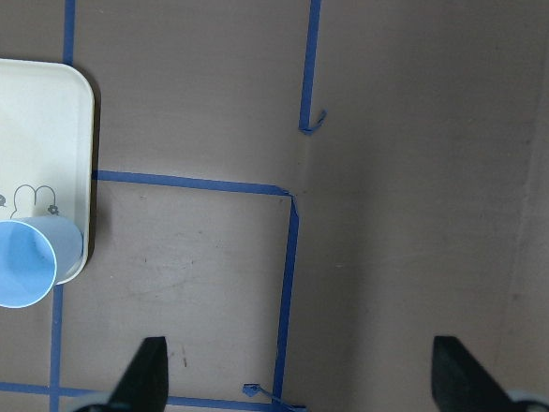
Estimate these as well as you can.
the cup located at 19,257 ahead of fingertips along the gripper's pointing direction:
26.1 cm
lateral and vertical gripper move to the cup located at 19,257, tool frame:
left 26.1 cm; down 4.0 cm
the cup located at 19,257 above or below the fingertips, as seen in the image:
above
